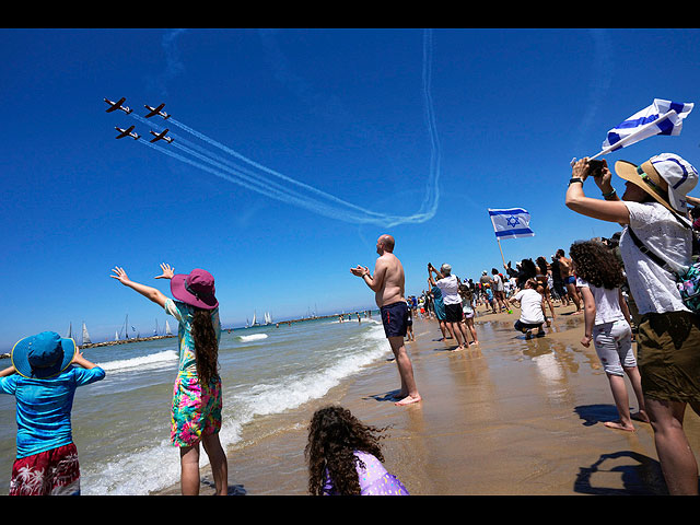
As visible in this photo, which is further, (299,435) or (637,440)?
(299,435)

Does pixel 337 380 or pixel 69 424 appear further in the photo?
pixel 337 380

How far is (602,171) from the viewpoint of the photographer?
2307 mm

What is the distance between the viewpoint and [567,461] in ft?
8.18

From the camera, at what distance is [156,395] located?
27.5ft

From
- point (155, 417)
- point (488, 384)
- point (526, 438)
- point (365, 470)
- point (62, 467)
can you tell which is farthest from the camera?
point (155, 417)

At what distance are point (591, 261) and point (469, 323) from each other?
21.6 ft

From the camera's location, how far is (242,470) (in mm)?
3402

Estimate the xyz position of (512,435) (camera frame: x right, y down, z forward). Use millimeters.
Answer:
(1426, 1522, 3051)

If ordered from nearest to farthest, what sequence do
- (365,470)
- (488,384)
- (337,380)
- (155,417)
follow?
1. (365,470)
2. (488,384)
3. (155,417)
4. (337,380)

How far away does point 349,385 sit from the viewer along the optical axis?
22.4 feet

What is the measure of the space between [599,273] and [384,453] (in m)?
2.55

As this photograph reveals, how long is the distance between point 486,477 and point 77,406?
9.62 m

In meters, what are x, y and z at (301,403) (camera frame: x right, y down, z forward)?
(-0.84, 2.41, 5.96)

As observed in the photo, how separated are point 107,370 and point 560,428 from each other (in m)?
25.1

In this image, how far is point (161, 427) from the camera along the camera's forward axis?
217 inches

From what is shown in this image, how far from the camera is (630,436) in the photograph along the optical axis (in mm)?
2734

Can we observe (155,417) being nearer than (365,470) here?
No

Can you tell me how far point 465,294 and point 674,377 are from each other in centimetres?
872

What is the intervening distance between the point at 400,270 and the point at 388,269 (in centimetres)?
20

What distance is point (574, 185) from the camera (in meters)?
2.07

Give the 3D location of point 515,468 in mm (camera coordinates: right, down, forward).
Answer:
(1184, 1474, 2484)

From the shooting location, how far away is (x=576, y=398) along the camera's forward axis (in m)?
3.74
